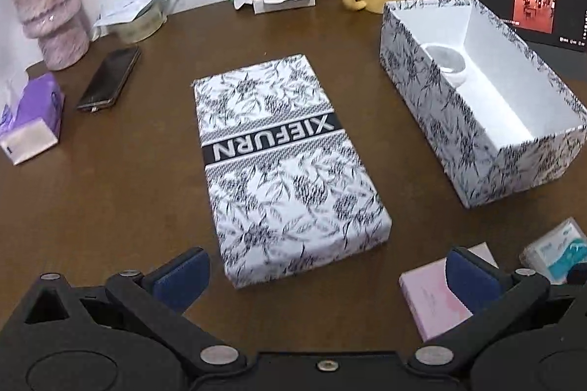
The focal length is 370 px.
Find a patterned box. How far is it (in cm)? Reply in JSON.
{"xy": [294, 201], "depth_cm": 33.7}
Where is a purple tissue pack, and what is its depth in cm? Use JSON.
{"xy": [28, 133], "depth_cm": 39.3}
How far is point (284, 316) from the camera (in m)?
0.304
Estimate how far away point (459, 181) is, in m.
0.369
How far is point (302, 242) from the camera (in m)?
0.312
